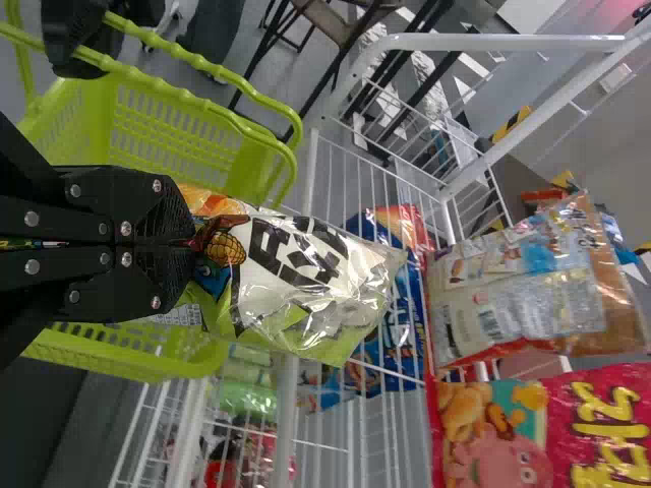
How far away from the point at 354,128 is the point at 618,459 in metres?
2.568

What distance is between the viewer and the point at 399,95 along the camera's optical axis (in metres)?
3.571

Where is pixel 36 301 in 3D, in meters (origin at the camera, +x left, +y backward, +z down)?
(0.074, -0.100, 0.015)

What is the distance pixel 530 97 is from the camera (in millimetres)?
2240

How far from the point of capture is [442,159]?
2941 mm

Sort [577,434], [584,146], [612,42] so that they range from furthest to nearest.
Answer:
[584,146] → [612,42] → [577,434]

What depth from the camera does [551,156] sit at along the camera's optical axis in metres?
1.934

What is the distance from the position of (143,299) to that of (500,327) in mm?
345

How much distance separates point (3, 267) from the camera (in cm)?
8.6

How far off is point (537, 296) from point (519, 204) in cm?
111.2

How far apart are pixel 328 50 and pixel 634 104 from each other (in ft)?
6.773

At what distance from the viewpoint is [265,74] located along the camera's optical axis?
7.969 feet

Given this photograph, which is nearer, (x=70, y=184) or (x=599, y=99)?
(x=70, y=184)

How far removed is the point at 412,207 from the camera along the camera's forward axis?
0.631 meters

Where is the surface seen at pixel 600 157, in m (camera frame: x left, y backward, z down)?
(-1.220, -1.791, -0.383)

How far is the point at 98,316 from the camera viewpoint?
11.9 centimetres

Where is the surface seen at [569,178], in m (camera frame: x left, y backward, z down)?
(-1.102, -1.835, -0.293)

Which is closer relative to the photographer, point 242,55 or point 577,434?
point 577,434

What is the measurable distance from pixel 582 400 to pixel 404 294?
245mm

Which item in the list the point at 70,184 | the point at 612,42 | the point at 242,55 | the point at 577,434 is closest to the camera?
the point at 70,184

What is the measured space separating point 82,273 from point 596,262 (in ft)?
1.320

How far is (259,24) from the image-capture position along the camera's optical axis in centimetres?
259.5

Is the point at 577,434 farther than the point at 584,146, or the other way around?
the point at 584,146
